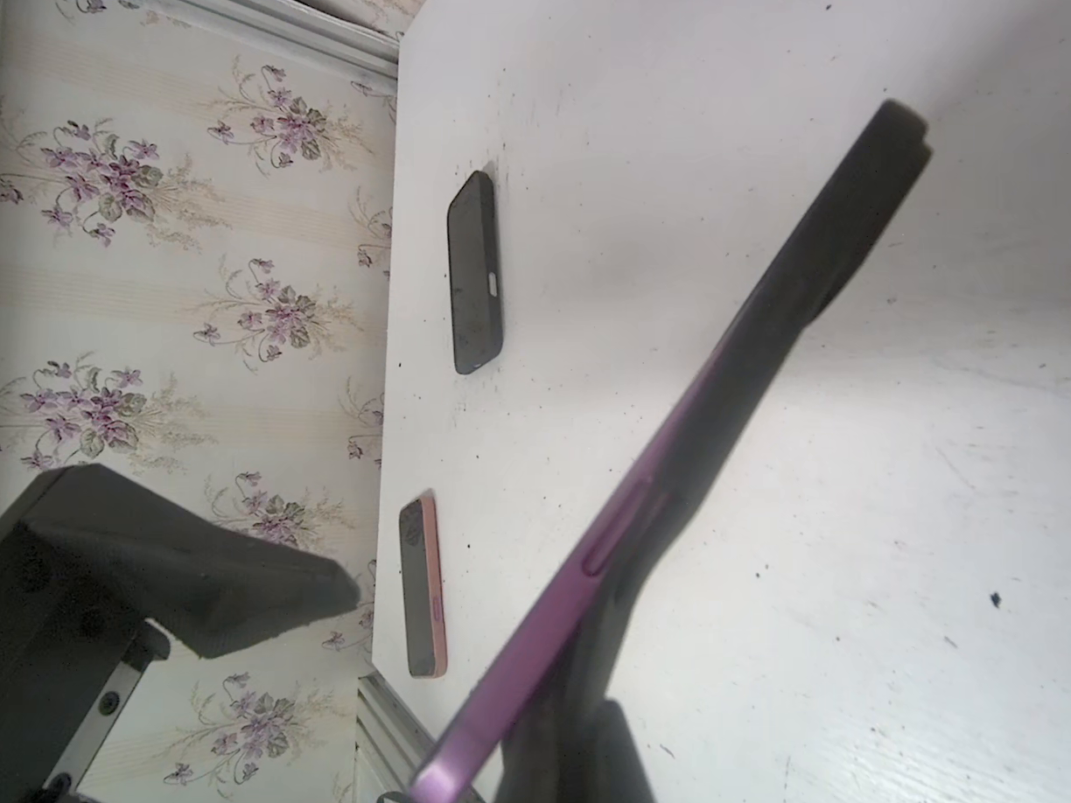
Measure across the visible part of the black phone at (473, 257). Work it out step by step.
Physical span ≈ 15.4 cm
Opposite edges: (469, 177), (479, 367)
Apparent span = √((479 − 469)² + (367 − 177)²) = 190 px
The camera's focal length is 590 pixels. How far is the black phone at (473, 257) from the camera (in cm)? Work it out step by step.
Distance from the camera = focal length × physical span ÷ apparent span = 590 × 15.4 ÷ 190 = 47.8 cm
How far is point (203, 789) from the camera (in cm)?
63.7
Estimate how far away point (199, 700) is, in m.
0.640
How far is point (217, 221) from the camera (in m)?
0.672
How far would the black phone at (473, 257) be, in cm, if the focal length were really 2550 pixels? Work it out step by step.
Distance from the camera = focal length × physical span ÷ apparent span = 2550 × 15.4 ÷ 190 = 206.7 cm
